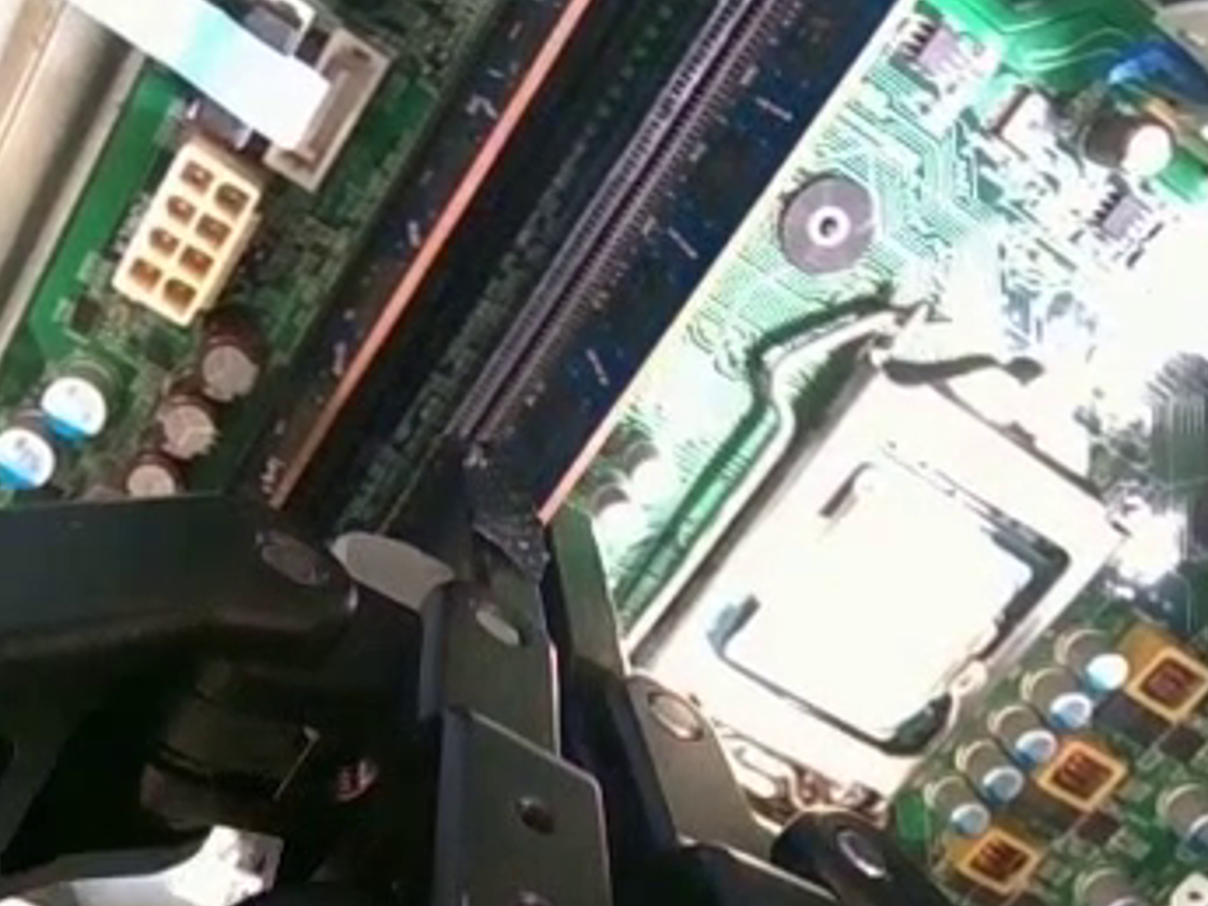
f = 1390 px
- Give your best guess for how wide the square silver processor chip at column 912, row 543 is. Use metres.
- About 0.055 m
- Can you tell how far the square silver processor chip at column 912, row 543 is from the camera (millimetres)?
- About 189 mm
